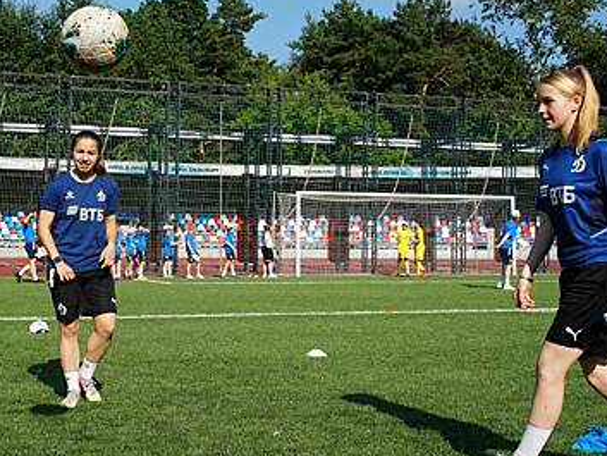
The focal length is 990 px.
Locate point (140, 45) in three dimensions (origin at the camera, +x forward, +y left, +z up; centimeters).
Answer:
(6312, 1046, 1170)

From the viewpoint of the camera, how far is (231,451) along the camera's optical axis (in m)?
5.90

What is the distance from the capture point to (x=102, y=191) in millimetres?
8000

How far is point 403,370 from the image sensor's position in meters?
9.61

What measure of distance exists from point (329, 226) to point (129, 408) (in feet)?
101

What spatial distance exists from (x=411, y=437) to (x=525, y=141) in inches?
1456

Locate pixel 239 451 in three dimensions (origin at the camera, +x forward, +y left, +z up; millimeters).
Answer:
(5908, 380, -1337)

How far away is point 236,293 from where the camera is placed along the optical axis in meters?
23.0

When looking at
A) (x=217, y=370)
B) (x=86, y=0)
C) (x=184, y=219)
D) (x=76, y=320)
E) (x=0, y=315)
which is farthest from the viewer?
(x=86, y=0)

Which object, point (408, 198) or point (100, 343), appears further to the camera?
point (408, 198)

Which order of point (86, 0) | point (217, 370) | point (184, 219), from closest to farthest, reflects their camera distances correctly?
point (217, 370), point (184, 219), point (86, 0)

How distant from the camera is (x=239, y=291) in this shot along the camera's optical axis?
938 inches

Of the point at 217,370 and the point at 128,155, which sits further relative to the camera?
the point at 128,155

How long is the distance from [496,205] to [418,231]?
475 cm

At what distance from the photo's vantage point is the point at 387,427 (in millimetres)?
6780

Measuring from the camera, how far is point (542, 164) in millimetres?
5677

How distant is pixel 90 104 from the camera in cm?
3764

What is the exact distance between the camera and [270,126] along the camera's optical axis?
3746 centimetres

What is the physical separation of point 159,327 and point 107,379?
4.93 metres

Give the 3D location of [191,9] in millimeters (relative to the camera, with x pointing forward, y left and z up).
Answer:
(78101, 8826, 17257)

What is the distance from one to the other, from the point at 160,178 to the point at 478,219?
13.2 metres

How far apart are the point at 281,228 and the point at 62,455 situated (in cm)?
3068

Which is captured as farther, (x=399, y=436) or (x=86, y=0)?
(x=86, y=0)
